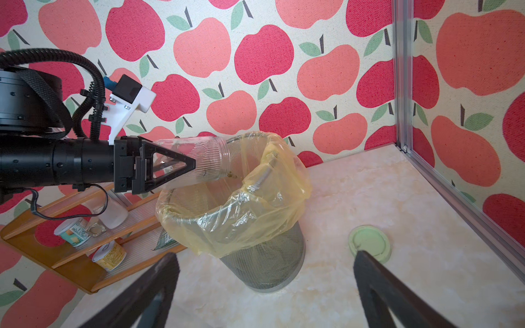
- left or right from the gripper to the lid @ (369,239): right
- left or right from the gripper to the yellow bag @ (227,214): left
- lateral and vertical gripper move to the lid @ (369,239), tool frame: right: 0.232 metres, down: 0.246 metres
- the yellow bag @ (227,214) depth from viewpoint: 0.256 metres
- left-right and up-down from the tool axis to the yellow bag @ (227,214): left: 0.053 metres, down: 0.092 metres
